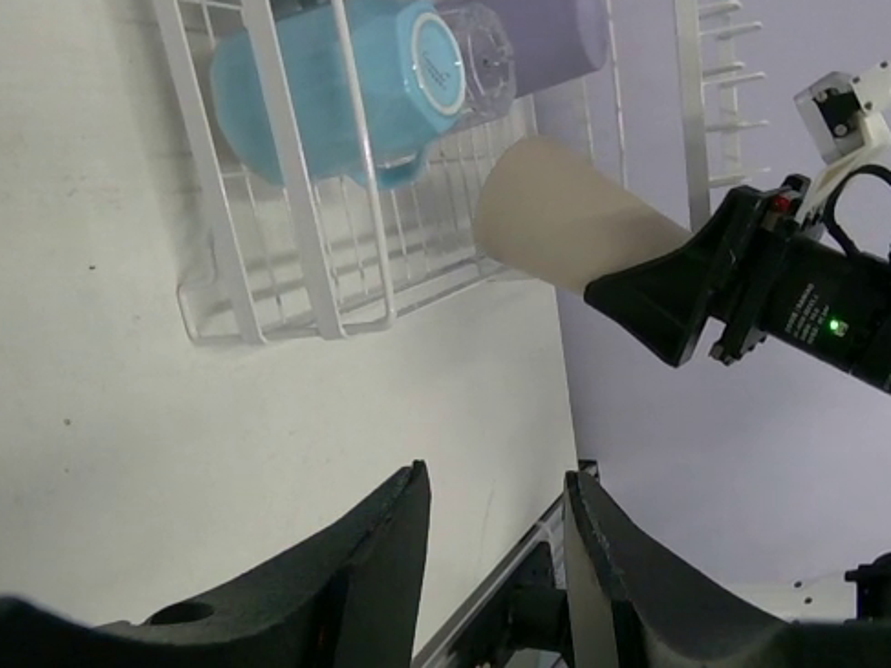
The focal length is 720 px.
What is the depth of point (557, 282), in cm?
45.6
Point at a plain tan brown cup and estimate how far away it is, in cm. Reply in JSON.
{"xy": [555, 220], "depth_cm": 43.5}
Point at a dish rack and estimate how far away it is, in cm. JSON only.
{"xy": [348, 238], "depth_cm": 52.1}
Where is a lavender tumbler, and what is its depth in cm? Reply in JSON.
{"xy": [555, 19], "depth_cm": 46.8}
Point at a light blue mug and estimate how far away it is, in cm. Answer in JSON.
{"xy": [405, 46], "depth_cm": 32.6}
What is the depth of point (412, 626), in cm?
13.2
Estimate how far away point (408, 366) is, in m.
0.59
